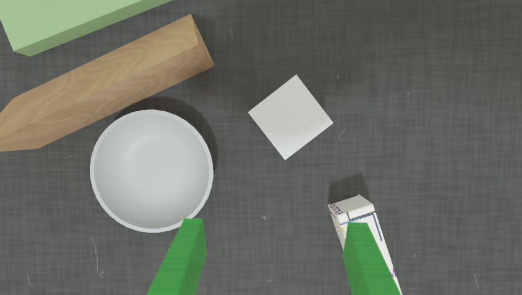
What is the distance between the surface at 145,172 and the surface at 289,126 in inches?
approx. 4.8 inches
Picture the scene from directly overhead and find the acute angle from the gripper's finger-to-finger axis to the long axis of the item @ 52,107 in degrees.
approx. 25°
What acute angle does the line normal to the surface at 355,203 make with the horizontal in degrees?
approx. 0°
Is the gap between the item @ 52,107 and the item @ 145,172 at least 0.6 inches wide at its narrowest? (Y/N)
N
